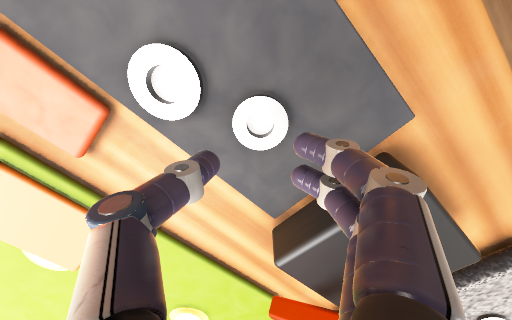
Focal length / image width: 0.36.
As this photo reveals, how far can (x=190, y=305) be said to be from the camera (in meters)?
0.363

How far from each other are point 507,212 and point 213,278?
429 millimetres

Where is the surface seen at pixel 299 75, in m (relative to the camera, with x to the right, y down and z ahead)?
(0.041, -0.079, 0.182)

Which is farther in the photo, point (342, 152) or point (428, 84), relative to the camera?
point (428, 84)

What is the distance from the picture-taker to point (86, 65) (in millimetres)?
182

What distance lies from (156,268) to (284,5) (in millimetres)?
194

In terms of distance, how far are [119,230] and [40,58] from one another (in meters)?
0.221

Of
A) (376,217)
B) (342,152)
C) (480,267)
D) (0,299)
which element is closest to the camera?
(376,217)

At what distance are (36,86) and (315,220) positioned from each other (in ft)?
1.019

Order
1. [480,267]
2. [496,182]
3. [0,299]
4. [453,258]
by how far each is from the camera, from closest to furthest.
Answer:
1. [453,258]
2. [496,182]
3. [480,267]
4. [0,299]

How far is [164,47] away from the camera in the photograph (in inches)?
6.50

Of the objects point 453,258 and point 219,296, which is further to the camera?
point 219,296

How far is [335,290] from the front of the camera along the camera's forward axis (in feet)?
0.819

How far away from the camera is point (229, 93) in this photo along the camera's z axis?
0.191m

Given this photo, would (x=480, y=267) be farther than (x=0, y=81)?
Yes

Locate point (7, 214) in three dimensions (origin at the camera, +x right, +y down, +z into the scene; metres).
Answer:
(-0.319, 0.070, 0.250)

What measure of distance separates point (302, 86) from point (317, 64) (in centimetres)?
2.2

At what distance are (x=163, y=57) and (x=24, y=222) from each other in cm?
29.5

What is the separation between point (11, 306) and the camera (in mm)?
380

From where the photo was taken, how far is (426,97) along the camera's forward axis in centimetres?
19.4

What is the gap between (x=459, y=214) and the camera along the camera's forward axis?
0.263 metres

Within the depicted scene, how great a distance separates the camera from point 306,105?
0.195 meters

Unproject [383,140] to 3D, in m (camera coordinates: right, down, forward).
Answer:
(0.142, -0.022, 0.216)
